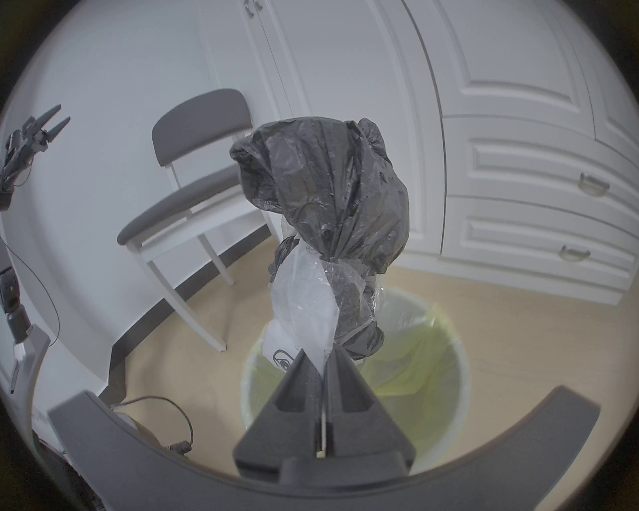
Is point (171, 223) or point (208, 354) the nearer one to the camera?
point (171, 223)

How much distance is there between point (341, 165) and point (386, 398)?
29.3 centimetres

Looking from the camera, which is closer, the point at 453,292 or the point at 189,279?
the point at 453,292

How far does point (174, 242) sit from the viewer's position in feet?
0.969

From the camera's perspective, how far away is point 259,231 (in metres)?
1.093

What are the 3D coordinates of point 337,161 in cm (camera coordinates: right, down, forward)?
(0.8, -4.3, 7.2)

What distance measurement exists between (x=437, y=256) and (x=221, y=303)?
2.730ft

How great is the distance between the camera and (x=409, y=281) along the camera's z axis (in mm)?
508

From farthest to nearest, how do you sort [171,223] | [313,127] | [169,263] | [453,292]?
[169,263] > [453,292] > [171,223] > [313,127]

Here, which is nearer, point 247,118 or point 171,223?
point 171,223

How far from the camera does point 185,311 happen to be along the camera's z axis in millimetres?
372

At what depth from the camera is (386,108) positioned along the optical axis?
30.7cm

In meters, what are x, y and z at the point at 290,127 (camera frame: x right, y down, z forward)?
(-0.014, -0.063, 0.072)

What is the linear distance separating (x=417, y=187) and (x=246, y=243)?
96.4cm

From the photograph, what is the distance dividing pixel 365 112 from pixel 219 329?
0.806 metres

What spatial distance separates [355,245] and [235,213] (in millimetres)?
309

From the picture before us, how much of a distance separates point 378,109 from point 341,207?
42.4cm

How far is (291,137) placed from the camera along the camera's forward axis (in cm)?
7.1

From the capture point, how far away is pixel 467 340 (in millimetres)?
299

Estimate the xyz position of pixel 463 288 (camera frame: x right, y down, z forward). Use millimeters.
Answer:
(425, 96, 415)

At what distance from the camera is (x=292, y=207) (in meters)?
0.074

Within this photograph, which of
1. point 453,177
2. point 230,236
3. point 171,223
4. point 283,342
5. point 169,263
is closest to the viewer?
point 283,342

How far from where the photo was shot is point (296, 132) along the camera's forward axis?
0.071 meters
